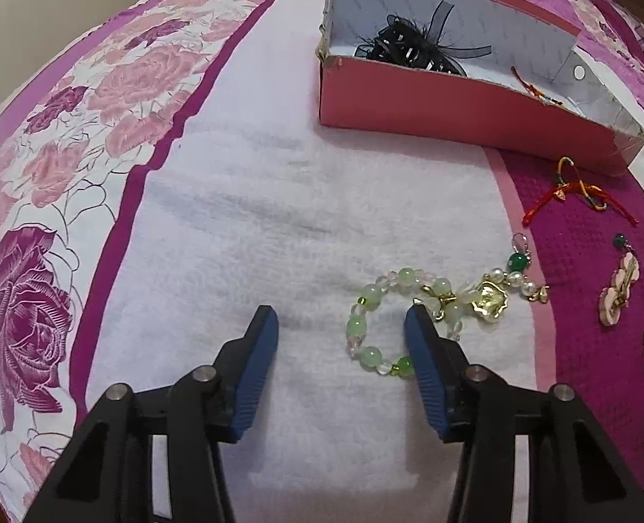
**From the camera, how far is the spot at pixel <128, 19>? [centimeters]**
34.8 centimeters

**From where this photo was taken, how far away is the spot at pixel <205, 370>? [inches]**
3.1 inches

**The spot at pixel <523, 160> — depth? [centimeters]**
16.0 centimeters

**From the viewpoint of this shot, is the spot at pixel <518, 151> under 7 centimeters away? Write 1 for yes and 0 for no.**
0

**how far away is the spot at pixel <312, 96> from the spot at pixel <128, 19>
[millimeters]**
517 millimeters

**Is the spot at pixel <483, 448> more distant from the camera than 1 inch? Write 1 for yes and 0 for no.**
1

